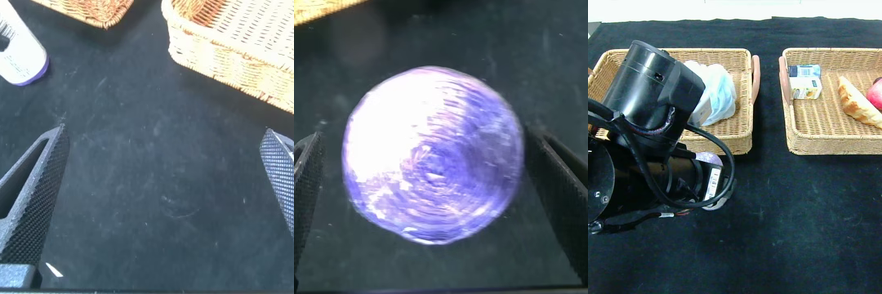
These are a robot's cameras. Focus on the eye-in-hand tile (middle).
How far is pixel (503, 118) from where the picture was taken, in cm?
9.0 cm or so.
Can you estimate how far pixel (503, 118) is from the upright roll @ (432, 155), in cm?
2.6 cm or so.
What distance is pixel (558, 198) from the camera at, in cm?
About 10.0 cm from the camera.
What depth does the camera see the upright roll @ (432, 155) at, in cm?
Maybe 8.8 cm.
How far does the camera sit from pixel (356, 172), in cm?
The camera is 8.7 cm from pixel (356, 172).
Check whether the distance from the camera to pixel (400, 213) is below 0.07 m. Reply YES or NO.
NO
